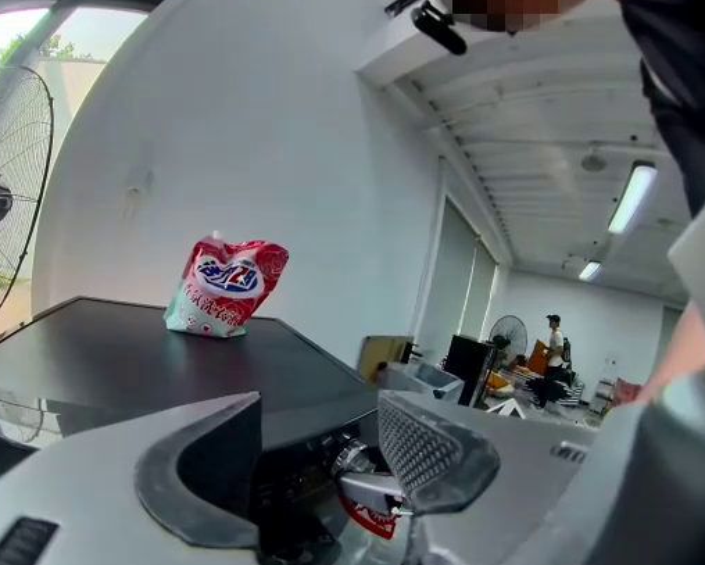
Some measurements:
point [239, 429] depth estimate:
0.076 m
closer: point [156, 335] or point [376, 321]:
point [156, 335]
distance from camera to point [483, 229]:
3.071 m
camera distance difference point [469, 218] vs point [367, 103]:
1.620 m
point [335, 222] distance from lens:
1.104 m
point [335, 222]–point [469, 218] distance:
2.474 m
